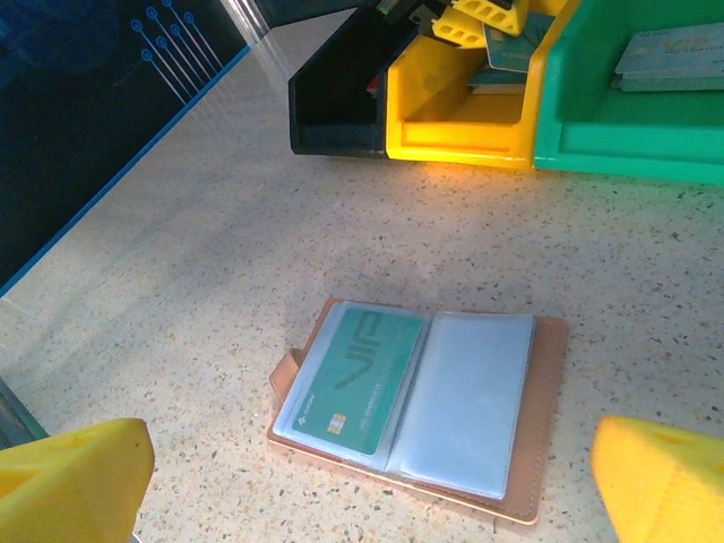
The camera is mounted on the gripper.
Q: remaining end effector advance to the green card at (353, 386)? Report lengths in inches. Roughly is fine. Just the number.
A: 5
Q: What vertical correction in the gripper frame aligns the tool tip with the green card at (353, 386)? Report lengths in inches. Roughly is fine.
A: down by 4
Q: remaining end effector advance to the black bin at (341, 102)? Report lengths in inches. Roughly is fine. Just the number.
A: 16
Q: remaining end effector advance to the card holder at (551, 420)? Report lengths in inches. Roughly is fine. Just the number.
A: 4
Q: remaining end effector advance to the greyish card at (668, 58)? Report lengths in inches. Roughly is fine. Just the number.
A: 11
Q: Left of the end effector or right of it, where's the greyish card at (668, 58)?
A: right
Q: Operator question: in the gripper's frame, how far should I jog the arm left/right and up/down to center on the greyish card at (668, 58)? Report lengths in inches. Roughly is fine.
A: right by 8, up by 3
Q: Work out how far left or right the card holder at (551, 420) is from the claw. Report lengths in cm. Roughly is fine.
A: right by 9
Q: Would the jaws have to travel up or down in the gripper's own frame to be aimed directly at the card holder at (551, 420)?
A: down
